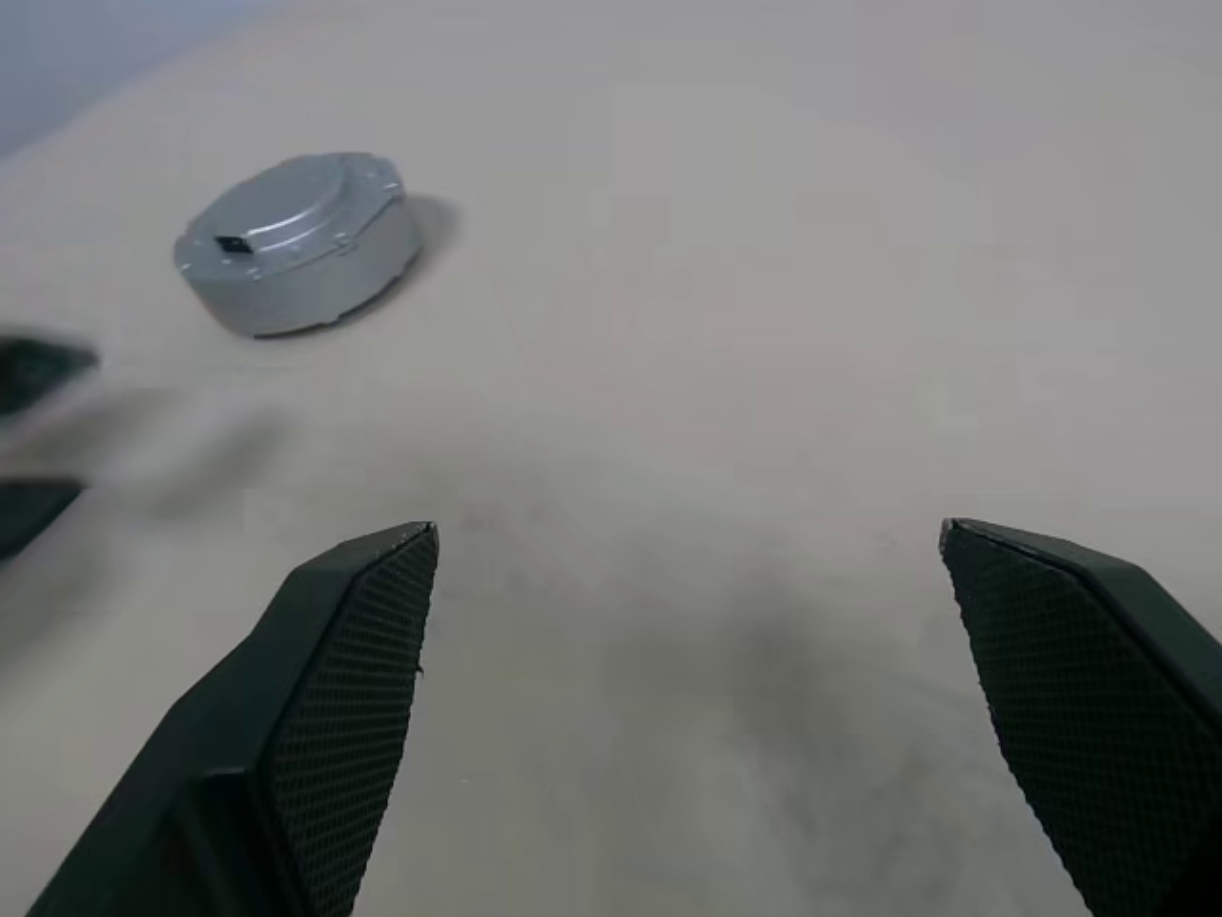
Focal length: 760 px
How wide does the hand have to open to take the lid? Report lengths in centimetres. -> 8.9 centimeters
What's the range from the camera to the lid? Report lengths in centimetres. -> 28.5 centimeters
